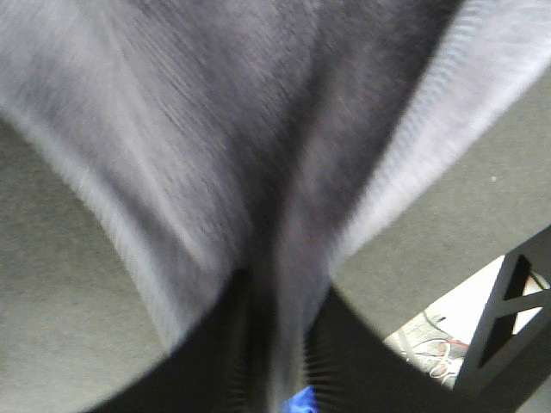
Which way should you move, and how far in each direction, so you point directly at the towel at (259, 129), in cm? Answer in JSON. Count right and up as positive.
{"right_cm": -0.4, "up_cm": 4.4}
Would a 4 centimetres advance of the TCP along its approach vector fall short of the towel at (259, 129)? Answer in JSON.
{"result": false}
